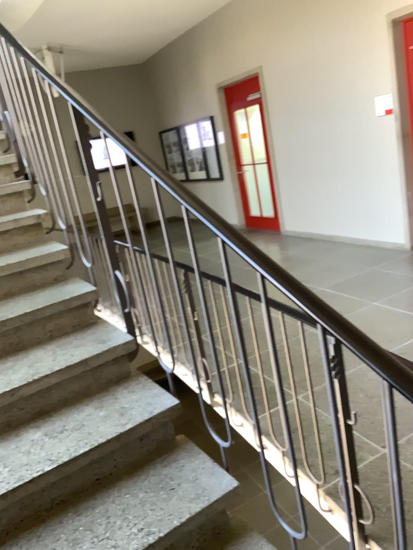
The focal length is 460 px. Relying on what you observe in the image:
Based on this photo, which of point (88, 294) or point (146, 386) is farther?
point (88, 294)

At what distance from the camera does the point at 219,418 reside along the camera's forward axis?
305 cm

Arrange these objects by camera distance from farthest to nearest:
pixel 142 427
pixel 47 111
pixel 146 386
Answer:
pixel 47 111, pixel 146 386, pixel 142 427

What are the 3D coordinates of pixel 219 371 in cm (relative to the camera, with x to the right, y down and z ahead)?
(10, 71, 319)

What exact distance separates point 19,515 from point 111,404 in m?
0.43

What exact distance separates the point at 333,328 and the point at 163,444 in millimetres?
921

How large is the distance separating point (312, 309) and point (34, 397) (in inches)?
44.6

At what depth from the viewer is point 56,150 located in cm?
201

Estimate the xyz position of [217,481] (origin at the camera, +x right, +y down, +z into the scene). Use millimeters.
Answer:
(35, 640, 1391)

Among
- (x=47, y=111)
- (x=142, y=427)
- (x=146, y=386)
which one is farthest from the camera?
(x=47, y=111)

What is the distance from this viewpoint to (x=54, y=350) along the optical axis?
184 centimetres

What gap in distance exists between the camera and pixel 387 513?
67.4 inches

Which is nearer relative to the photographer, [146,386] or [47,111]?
[146,386]

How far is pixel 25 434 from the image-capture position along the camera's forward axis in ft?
5.09

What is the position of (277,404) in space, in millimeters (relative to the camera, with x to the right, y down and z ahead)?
(304, 569, 1946)

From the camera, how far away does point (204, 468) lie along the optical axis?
1458mm

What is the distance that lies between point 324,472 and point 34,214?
6.29 ft

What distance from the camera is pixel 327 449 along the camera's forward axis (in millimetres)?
1978

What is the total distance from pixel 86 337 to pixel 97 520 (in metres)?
0.76

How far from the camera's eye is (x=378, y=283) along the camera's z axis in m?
4.33

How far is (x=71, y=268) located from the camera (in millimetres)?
2270

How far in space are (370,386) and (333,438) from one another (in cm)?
88
